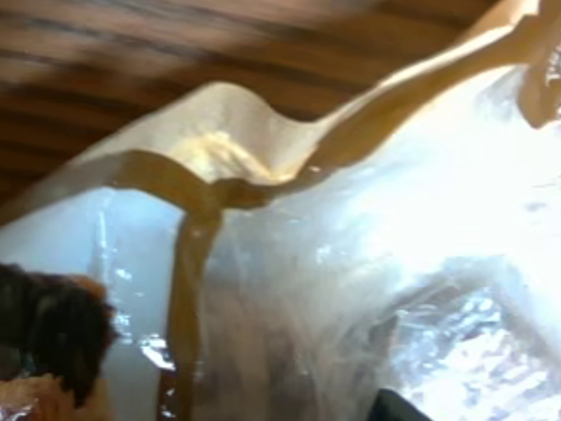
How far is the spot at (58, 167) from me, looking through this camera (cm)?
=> Depth: 7.6 centimetres.
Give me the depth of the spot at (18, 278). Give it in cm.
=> 6.3 centimetres.
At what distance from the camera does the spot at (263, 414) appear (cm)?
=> I'd estimate 8.7 centimetres.
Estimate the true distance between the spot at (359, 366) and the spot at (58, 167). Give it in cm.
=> Somewhere around 5.4 centimetres.
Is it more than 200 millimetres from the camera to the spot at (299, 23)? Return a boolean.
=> False
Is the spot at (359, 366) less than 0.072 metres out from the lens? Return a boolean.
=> False
